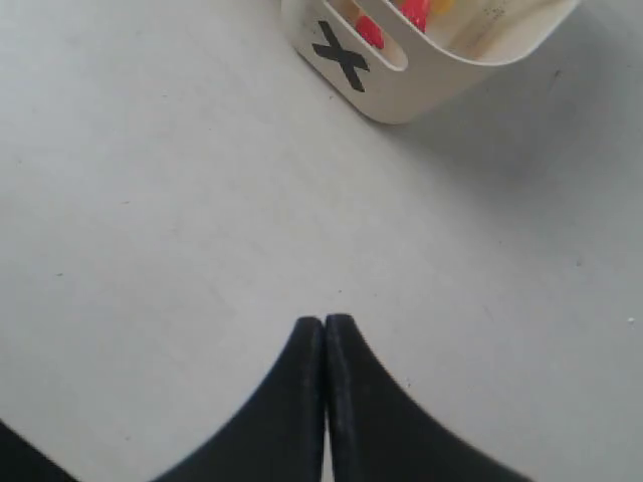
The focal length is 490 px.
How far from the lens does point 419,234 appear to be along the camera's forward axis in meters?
0.432

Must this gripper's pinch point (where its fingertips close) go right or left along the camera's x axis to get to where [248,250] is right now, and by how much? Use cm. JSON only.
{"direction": "left", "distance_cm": 5.8}

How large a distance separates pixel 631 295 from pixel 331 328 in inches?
18.55

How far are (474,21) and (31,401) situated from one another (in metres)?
0.473

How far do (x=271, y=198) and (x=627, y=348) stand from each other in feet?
1.177

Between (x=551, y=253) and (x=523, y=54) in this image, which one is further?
(x=551, y=253)

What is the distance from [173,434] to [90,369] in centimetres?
7.5

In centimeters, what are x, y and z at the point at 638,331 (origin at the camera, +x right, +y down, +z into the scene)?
(30.0, 10.5, 47.1)

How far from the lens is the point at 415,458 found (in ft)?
0.207

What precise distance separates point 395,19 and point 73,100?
0.806 ft

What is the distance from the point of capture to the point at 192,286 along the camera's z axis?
376 mm

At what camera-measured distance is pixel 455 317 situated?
1.402 feet

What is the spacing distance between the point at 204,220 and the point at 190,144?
62mm

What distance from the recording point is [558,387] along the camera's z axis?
44.2 centimetres

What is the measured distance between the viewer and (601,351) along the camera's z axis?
45.8 centimetres

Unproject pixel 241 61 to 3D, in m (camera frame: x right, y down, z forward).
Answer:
(-0.065, -0.131, 0.411)

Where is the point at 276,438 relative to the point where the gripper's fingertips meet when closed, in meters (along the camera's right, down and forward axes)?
(-0.008, -0.003, -0.050)

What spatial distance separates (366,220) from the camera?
1.383 feet

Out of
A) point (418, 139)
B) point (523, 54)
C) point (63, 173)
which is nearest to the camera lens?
point (523, 54)

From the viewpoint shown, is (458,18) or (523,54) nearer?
(523,54)

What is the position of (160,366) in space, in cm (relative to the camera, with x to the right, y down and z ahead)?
(-11.6, 10.6, 36.3)

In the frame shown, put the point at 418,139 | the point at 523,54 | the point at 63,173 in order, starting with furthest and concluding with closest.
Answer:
the point at 418,139
the point at 63,173
the point at 523,54

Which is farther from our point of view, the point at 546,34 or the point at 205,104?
the point at 205,104

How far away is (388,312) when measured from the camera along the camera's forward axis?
0.414 m

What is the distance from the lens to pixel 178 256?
14.82 inches

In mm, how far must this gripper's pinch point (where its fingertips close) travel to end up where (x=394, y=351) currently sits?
305

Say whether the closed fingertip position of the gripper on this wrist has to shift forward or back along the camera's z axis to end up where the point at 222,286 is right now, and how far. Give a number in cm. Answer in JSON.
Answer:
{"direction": "forward", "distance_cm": 26.1}
